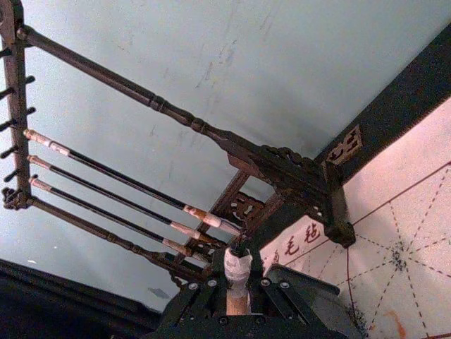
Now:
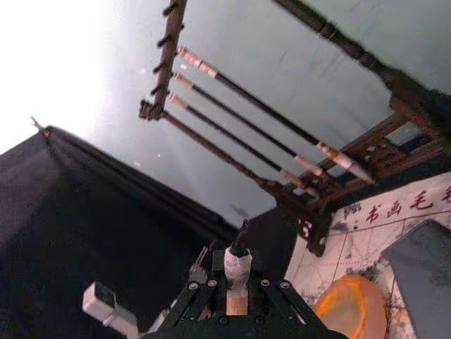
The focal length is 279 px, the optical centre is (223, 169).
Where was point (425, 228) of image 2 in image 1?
[272, 273]
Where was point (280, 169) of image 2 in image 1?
[162, 239]
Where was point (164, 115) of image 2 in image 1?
[32, 202]
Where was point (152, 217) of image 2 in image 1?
[53, 324]
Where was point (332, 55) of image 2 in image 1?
hidden
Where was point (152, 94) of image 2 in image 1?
[7, 180]
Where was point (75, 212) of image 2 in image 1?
out of view
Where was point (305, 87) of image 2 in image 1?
[181, 156]
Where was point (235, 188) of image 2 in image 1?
[146, 267]
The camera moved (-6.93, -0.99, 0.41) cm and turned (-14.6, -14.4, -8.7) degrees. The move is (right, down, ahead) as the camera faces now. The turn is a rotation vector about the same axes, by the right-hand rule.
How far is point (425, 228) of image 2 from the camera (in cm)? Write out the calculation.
In image 1: (272, 273)
Lens distortion: small
Without the rotation = (272, 273) rotated by (14.6, 14.4, 8.7) degrees = (332, 213)
Shift in x = 332 - 425 = -93 px
Pixels from centre = 332 - 223 = 109 px
Depth = (focal length * move right - pixels from centre * move ahead) / shift = (279 * (-6.93) - 109 * 0.41) / (-93) = (-1933.47 - 44.69) / (-93) = -1978.16 / (-93) = 21.3 cm
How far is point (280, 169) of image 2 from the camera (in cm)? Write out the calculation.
In image 1: (162, 239)
Lens distortion: small
Without the rotation = (162, 239) rotated by (14.6, 14.4, 8.7) degrees = (230, 161)
Shift in x = 230 - 280 = -50 px
Pixels from centre = 230 - 223 = 7 px
Depth = (focal length * move right - pixels from centre * move ahead) / shift = (279 * (-6.93) - 7 * 0.41) / (-50) = (-1933.47 - 2.87) / (-50) = -1936.34 / (-50) = 38.7 cm
